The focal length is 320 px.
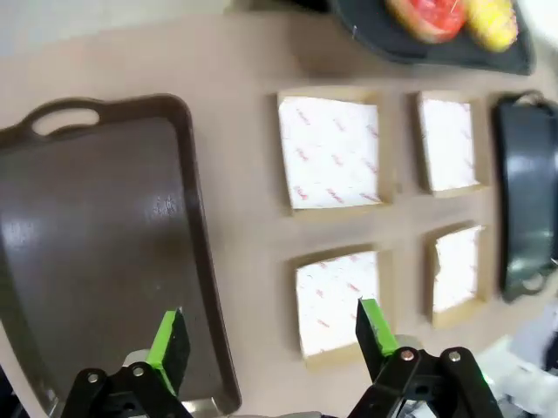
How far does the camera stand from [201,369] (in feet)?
1.15

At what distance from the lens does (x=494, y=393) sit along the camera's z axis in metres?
0.60

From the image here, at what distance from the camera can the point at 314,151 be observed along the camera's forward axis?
363 millimetres

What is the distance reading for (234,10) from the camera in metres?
0.33

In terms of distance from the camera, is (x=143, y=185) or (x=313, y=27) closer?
(x=143, y=185)

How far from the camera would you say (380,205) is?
1.274 feet

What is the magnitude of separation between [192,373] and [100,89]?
0.35 metres

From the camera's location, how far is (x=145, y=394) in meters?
0.08

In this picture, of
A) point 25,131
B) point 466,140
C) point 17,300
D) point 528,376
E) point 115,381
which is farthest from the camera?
point 528,376

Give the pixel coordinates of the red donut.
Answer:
(423,16)

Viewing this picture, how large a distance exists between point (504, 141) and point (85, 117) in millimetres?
620

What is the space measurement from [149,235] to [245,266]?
0.11m

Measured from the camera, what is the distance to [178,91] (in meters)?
0.32

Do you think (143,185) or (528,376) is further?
(528,376)

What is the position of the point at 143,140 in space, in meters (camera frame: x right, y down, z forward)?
(-0.145, -0.078, 0.312)

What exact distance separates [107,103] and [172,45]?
101mm

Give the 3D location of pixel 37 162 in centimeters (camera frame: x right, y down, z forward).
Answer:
(-27.2, -5.7, 28.1)

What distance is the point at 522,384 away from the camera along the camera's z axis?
532mm
